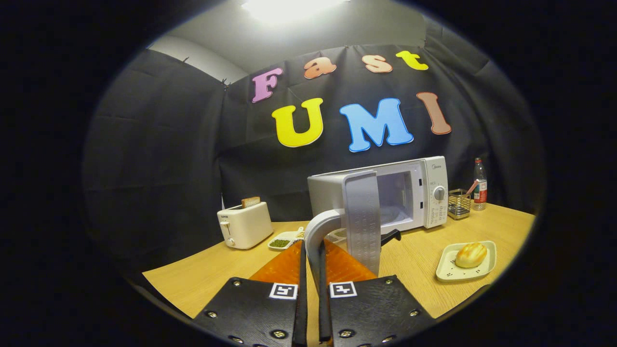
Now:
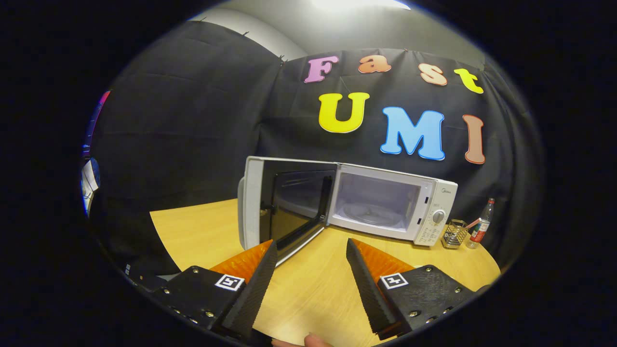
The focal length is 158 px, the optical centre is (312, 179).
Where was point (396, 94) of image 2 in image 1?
[348, 91]
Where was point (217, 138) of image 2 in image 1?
[178, 180]
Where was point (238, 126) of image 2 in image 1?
[197, 162]
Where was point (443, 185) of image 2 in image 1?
[432, 162]
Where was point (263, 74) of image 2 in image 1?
[208, 104]
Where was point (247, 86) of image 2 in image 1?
[195, 118]
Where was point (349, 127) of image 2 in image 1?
[312, 137]
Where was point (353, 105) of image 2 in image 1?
[309, 114]
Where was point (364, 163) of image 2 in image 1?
[338, 168]
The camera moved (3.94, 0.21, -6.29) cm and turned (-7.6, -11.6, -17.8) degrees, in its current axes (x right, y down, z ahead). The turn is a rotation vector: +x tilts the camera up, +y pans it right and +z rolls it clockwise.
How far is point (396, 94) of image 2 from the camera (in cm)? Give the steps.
Same point in image 1: (348, 91)
Lens distortion: too large to triangulate
Depth ≈ 66.3 cm
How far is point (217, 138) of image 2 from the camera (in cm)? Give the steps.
Same point in image 1: (178, 180)
Lens distortion: too large to triangulate
Depth ≈ 80.9 cm
